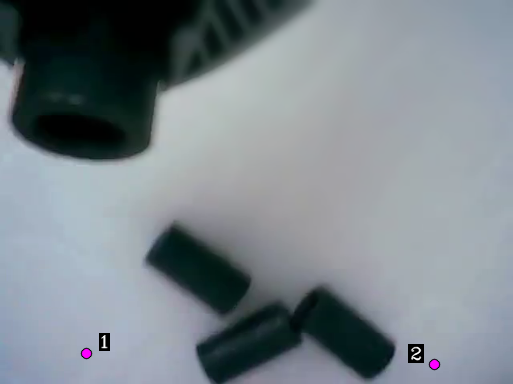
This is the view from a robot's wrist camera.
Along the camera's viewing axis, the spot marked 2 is twenty-six centimetres out.
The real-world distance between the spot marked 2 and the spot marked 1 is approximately twenty-four centimetres.
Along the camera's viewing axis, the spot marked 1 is twenty-four centimetres out.
